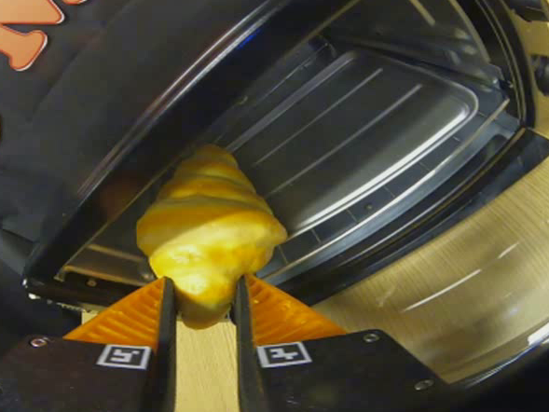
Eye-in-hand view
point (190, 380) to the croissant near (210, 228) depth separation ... 149 millimetres.
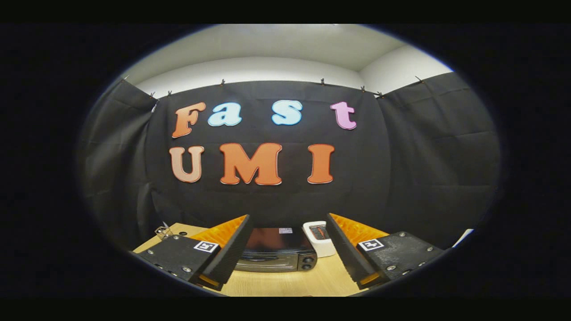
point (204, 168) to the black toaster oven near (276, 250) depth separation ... 458 millimetres.
